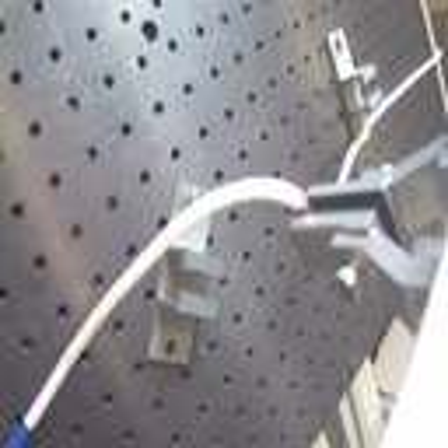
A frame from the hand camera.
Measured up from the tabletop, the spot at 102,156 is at zero millimetres.
